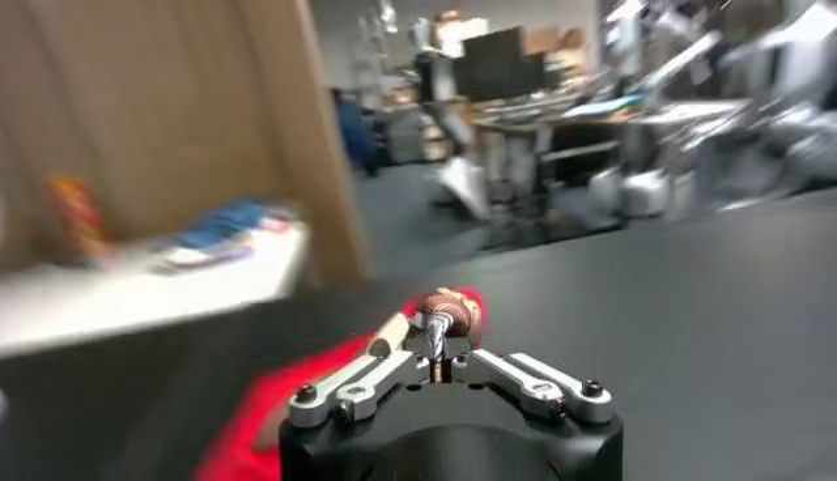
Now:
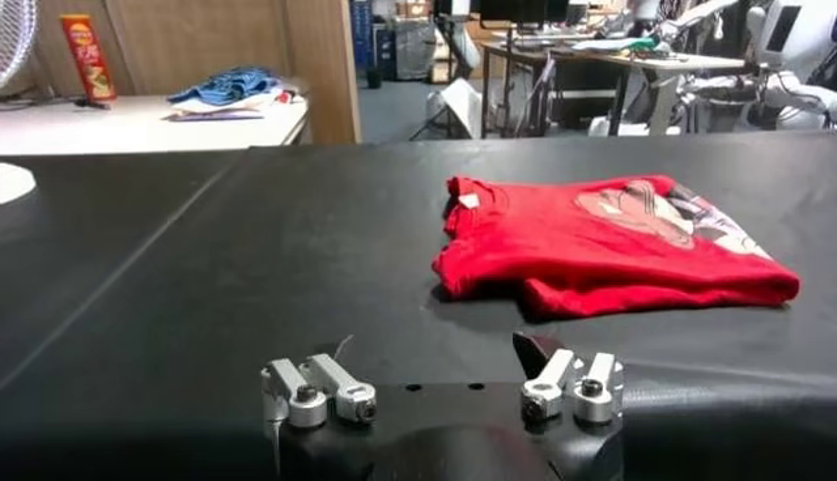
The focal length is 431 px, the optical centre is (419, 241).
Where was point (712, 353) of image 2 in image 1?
out of view
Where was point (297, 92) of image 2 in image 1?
[293, 216]
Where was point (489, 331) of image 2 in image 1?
out of view
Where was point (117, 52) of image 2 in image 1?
[110, 202]
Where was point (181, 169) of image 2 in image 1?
[161, 353]
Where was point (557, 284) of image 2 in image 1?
out of view
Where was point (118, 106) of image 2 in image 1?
[109, 261]
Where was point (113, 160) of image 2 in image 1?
[87, 347]
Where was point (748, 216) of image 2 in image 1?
out of view
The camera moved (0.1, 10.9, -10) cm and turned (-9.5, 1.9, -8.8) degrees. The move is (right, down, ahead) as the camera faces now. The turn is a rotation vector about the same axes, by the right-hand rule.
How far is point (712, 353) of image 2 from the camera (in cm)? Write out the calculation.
In image 1: out of view, so can't triangulate
Estimated depth ≈ 29.4 cm
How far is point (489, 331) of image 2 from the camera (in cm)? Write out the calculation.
In image 1: out of view, so can't triangulate
Estimated depth ≈ 31.9 cm
